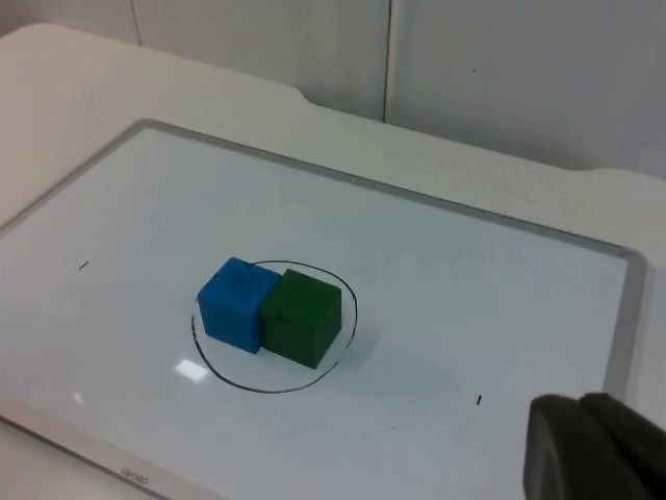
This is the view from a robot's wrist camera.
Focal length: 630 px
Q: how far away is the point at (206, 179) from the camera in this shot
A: 27.5 in
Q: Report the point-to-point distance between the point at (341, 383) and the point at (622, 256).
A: 11.9 in
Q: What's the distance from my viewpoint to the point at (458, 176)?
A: 27.7 in
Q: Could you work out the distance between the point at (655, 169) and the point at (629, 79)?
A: 4.3 in
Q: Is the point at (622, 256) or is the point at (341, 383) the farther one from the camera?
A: The point at (622, 256)
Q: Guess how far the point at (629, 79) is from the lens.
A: 26.0 in
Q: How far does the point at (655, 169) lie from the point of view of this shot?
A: 27.8 in
